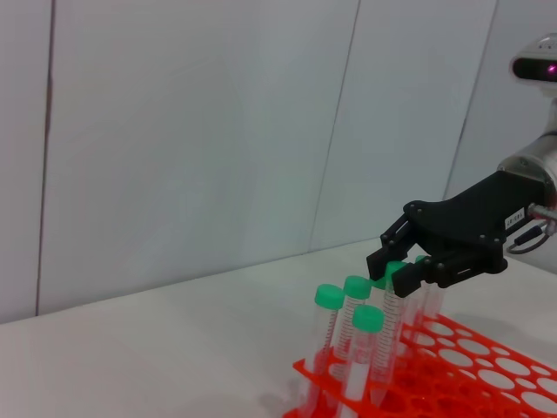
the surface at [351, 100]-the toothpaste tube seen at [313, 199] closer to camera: not in this picture
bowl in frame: no
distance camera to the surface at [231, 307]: 23.4 in
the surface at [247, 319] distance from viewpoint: 22.7 in
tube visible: yes
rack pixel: [487, 375]
